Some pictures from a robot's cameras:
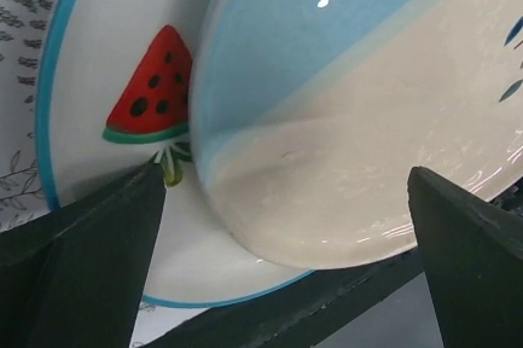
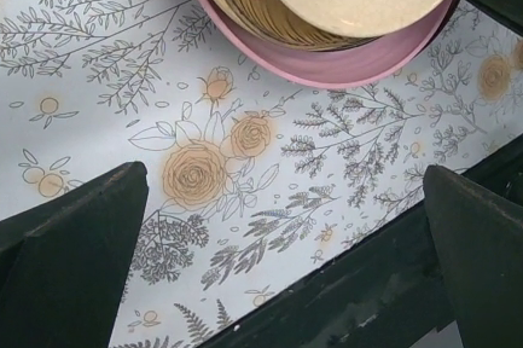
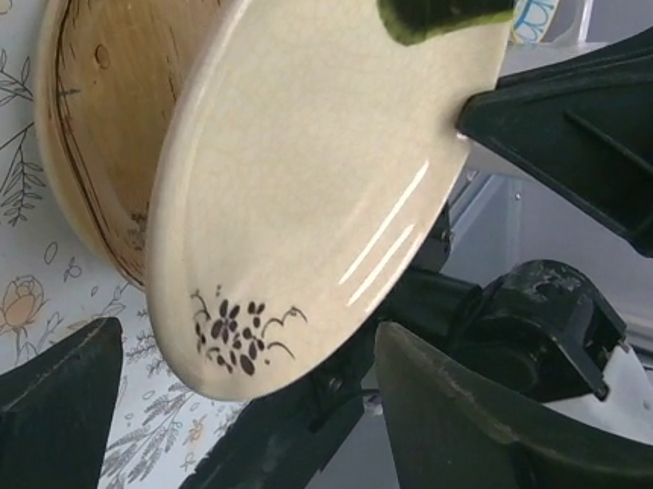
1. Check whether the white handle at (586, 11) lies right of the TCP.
Yes.
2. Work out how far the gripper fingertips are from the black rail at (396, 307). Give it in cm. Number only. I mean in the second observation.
28.8
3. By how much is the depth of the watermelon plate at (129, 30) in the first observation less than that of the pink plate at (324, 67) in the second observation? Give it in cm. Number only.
15.1
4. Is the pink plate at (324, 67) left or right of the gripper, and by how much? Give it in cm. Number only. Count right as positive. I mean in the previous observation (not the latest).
2.1
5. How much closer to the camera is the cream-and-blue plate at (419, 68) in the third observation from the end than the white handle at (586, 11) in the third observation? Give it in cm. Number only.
14.5
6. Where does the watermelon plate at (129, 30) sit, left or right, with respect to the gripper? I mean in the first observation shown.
left
